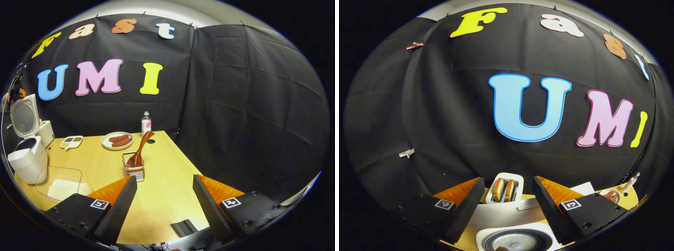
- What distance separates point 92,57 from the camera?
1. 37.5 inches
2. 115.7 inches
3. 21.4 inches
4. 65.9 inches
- 3.
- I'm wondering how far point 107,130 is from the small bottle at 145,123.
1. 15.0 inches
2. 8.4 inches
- 1.
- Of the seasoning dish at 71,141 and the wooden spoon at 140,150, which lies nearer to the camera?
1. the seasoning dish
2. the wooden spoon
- 2.
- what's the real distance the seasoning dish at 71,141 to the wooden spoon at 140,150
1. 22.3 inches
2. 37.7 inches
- 1.
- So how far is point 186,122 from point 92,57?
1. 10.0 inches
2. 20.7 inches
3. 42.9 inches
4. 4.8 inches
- 3.
